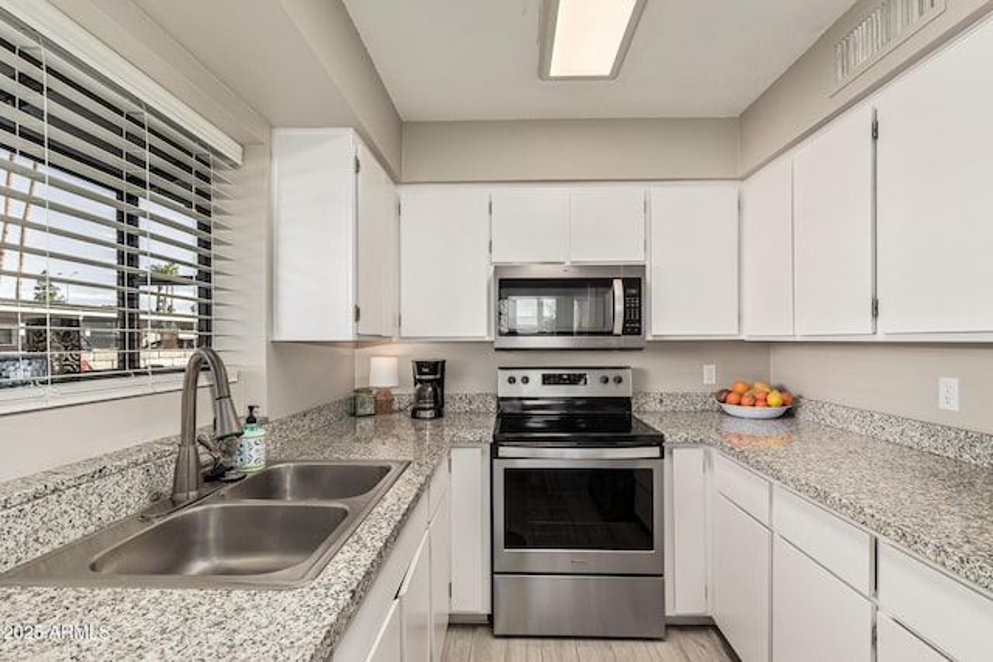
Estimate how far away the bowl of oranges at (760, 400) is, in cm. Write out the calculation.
Edge pixels: (716, 400), (796, 400)
Physical span ≈ 40.0 cm
Apparent span = 796 - 716 = 80 px
Focal length ≈ 500 px
Distance from the camera = focal length × physical span / apparent span = 500 × 40.0 / 80 = 250.0 cm
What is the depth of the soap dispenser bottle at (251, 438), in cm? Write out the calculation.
Edge pixels: (253, 404), (251, 472)
Physical span ≈ 21.1 cm
Apparent span = √((253 - 251)² + (472 - 404)²) = 68 px
Distance from the camera = focal length × physical span / apparent span = 500 × 21.1 / 68 = 155.1 cm
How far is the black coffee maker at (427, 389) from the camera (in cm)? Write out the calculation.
Edge pixels: (428, 359), (427, 419)
Physical span ≈ 31.6 cm
Apparent span = √((428 - 427)² + (419 - 359)²) = 60 px
Distance from the camera = focal length × physical span / apparent span = 500 × 31.6 / 60 = 263.3 cm
